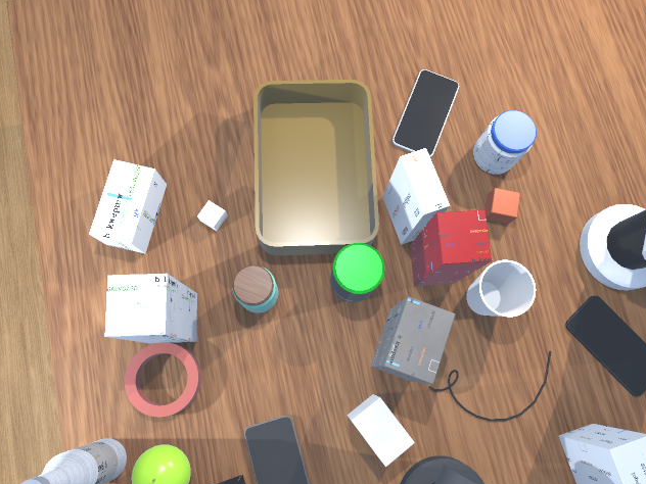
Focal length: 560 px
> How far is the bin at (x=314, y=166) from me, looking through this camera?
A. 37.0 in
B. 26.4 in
A.
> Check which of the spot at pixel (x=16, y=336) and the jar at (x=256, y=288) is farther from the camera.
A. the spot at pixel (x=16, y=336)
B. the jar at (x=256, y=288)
A.
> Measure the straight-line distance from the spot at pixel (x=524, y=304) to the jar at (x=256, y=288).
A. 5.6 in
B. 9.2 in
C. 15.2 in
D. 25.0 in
C.
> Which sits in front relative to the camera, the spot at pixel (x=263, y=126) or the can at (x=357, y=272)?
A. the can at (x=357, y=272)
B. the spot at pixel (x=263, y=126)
A.
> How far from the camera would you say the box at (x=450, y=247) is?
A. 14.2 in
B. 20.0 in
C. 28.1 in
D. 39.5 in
C.
